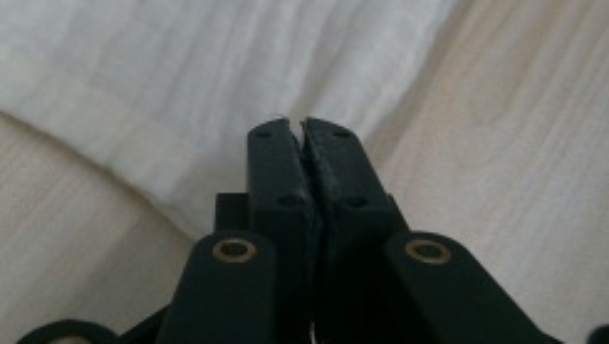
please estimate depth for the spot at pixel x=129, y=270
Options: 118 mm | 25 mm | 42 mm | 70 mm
118 mm
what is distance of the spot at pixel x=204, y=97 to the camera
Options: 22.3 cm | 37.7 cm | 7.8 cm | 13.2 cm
13.2 cm
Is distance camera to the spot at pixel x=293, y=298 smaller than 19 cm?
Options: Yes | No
Yes
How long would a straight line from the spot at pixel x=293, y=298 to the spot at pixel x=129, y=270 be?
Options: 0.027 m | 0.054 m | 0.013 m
0.054 m
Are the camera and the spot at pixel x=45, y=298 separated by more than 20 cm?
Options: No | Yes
No
